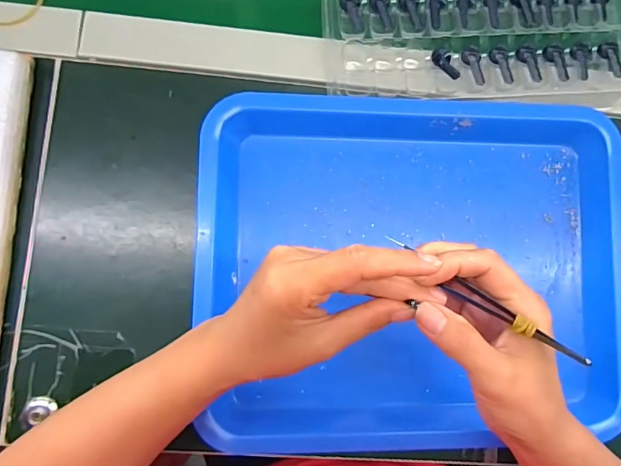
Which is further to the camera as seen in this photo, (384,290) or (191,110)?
(191,110)

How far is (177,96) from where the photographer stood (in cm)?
38.1

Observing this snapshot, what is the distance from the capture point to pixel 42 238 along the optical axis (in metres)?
0.38

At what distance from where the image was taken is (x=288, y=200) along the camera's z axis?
0.36 meters

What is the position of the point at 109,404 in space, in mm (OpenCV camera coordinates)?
(-121, 106, 291)

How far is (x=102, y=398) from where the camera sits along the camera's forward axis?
11.77 inches

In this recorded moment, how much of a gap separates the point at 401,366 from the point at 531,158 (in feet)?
0.69

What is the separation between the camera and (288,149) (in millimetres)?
359

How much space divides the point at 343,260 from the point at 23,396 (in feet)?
0.95

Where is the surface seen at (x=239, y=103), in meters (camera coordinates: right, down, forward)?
(-0.051, -0.097, 0.346)

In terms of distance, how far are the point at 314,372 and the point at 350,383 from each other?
0.03m

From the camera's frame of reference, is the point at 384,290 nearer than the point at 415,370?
Yes

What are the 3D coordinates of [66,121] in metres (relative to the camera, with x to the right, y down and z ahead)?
(-0.190, -0.088, 0.385)

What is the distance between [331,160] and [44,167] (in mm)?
227

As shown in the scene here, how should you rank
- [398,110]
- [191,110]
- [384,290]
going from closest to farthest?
[384,290] < [398,110] < [191,110]

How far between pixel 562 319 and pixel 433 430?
0.466 feet

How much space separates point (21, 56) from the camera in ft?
1.23

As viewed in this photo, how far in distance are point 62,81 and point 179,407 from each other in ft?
0.92

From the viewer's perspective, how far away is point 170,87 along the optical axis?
38.1cm

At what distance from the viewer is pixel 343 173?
1.199ft

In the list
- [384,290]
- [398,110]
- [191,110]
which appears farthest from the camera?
[191,110]

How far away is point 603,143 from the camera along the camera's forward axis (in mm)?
329
